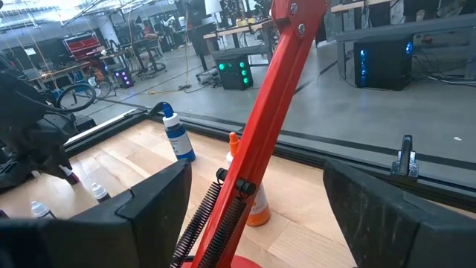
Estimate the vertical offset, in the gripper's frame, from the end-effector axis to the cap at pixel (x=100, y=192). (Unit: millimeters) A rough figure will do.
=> Just 167 millimetres down.
